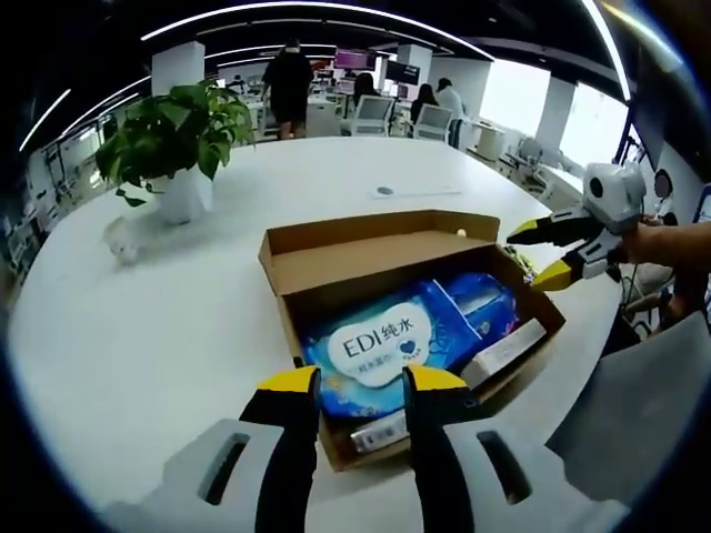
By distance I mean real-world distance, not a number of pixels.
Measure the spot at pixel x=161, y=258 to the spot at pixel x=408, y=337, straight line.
451 mm.

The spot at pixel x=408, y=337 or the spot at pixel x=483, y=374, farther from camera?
The spot at pixel x=408, y=337.

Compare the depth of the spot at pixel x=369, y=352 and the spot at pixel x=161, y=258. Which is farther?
The spot at pixel x=161, y=258.

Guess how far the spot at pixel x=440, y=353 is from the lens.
218 mm.

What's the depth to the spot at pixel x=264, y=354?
245 mm.

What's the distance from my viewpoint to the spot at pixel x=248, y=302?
293 mm.

